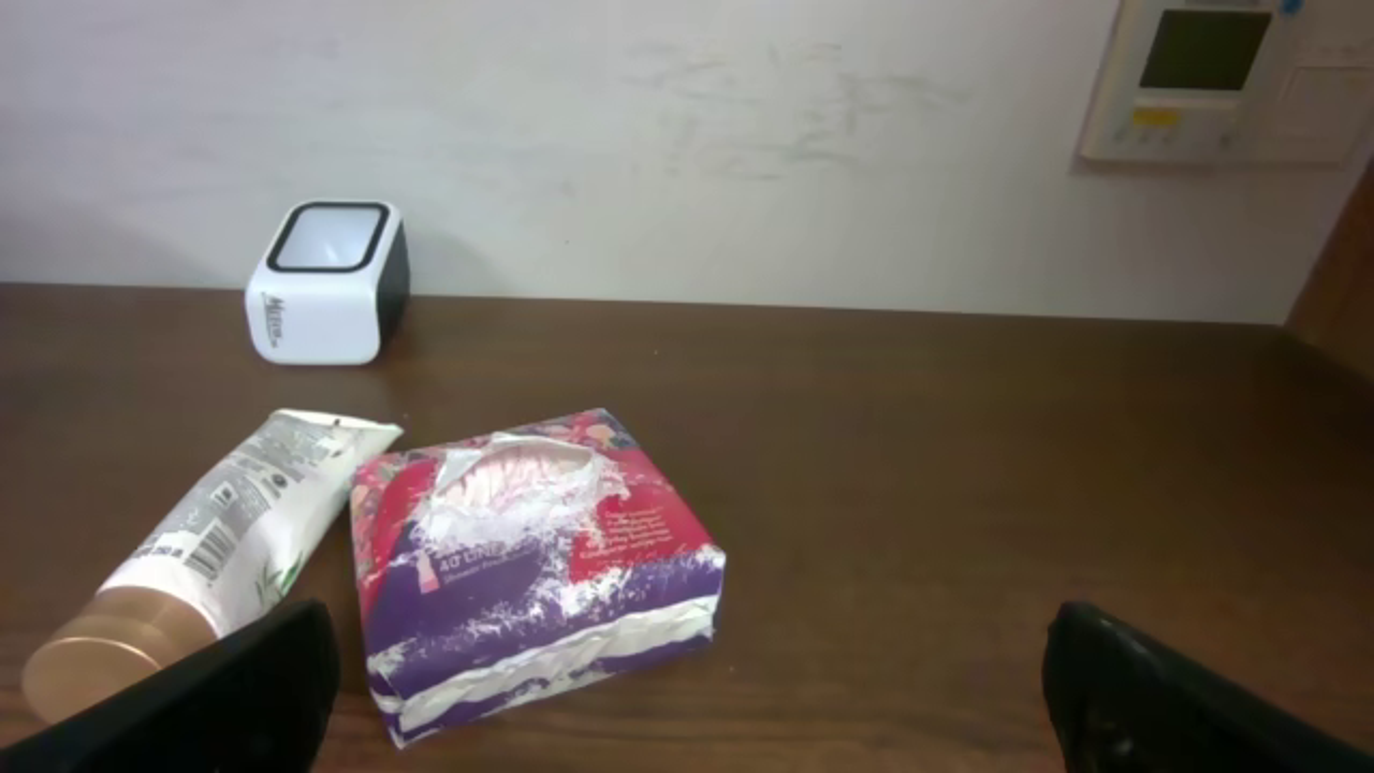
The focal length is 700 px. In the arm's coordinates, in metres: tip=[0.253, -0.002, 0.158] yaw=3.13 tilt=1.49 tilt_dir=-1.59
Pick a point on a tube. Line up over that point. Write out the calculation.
Tube: pixel (211, 570)
Where the gripper would land: below the image
Offset right in the image ≈ -0.174 m
Offset up in the image ≈ 0.127 m
Image right, in the arm's axes = (cos(yaw), sin(yaw)) = (cos(3.13), sin(3.13)) = (-1.000, 0.012)
Image up, in the arm's axes = (-sin(yaw), cos(yaw)) = (-0.012, -1.000)
Move = offset right · image right + offset up · image up = -0.174 · (-1.000, 0.012) + 0.127 · (-0.012, -1.000) = (0.172, -0.129) m
Goal = tip + move = (0.253, -0.002) + (0.172, -0.129) = (0.425, -0.131) m
Length of the move = √(0.172² + (-0.129)²) = 0.215 m
Lined up already (within 0.02 m)? 0.215 ≥ 0.02, so no
